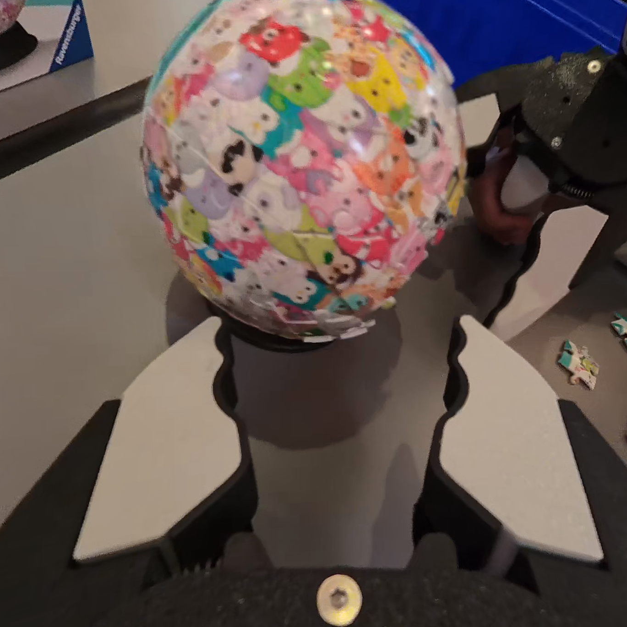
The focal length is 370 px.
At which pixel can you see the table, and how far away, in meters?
[24,284], 0.184 meters

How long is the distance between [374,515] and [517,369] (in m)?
0.11

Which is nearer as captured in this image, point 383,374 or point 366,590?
point 366,590

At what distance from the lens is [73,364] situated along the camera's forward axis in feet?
0.56

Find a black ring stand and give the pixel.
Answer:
(279, 343)

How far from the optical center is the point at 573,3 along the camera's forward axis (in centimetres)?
42.9

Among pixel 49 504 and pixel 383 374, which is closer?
pixel 49 504

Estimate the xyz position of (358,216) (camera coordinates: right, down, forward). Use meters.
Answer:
(0.014, -0.028, 0.111)

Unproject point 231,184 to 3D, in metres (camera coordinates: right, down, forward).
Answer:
(-0.022, -0.036, 0.111)

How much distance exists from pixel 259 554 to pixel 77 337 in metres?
0.16

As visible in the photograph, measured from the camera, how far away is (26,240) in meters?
0.20

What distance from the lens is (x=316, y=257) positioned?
4.55 inches

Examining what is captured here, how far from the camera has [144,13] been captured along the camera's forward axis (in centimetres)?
33.2

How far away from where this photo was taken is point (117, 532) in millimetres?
61

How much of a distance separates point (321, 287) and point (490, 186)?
7.07 inches

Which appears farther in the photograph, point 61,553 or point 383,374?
point 383,374

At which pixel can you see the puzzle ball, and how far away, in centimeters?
[300, 156], 10.6 centimeters

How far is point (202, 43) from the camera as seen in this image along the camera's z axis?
0.11 meters

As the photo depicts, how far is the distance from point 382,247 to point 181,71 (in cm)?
7.6

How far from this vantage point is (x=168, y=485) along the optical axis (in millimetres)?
68
